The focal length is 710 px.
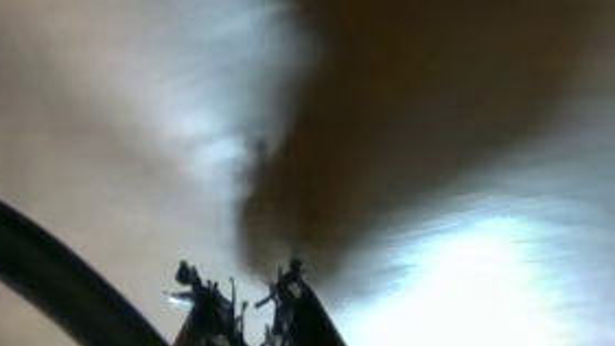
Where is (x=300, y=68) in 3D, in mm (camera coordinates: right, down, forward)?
(-1, -13, 88)

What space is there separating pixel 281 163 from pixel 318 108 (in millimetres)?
11

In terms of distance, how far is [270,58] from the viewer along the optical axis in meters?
0.088

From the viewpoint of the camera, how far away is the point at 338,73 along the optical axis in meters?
0.088

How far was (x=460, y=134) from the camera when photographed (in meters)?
0.089

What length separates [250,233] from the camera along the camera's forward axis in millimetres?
106

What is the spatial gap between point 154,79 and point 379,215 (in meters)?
0.036

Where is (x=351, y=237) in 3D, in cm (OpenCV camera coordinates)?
(0.6, 0.9, 10.2)

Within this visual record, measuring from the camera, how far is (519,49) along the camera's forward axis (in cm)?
8.1

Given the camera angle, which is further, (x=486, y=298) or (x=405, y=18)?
(x=486, y=298)

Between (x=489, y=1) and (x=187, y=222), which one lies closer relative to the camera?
(x=489, y=1)

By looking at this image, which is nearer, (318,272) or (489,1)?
(489,1)

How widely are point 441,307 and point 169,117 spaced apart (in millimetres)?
47

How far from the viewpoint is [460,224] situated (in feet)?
0.315

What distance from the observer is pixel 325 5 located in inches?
3.26

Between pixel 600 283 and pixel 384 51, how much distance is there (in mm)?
42

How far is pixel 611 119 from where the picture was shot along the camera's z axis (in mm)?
83

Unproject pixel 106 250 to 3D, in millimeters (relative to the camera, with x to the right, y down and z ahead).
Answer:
(-33, 13, 116)

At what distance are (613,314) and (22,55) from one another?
0.287 feet

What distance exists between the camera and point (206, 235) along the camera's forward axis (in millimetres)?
108
